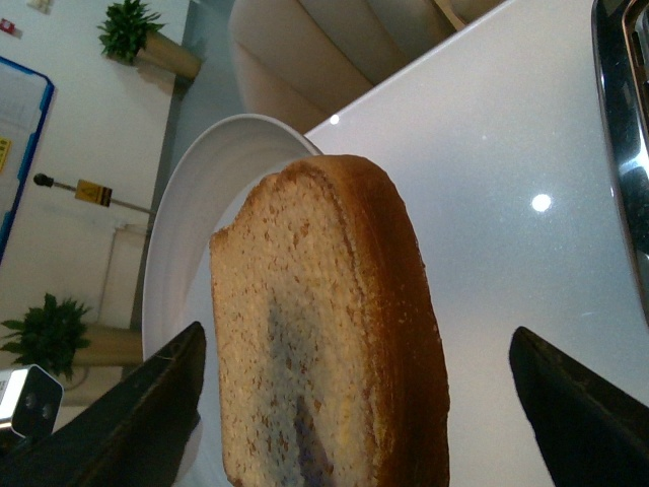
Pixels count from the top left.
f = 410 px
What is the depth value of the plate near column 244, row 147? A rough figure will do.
about 189 millimeters

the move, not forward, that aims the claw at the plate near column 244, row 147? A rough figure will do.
left 46 millimeters / up 16 millimeters

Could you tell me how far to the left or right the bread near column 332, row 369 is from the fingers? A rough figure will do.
left 6 millimeters

